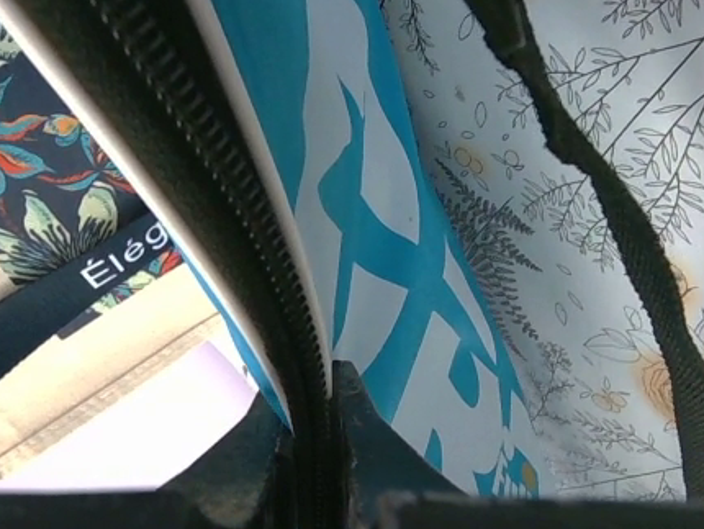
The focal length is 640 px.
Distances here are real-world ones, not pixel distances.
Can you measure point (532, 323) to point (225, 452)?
22.0 cm
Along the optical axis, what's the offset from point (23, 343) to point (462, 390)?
-7.6 cm
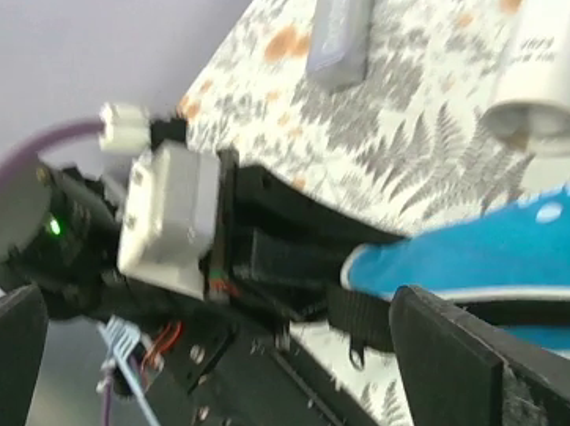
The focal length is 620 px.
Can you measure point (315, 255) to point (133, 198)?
10.1 cm
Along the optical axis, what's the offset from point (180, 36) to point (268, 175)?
-52.7 cm
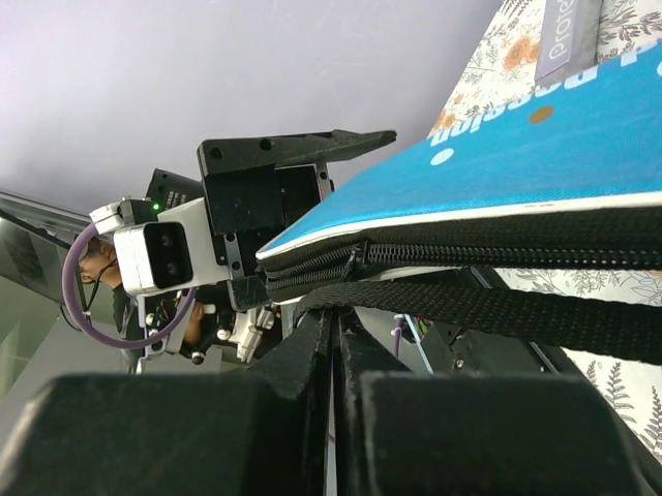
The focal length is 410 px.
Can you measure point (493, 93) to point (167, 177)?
46.1 cm
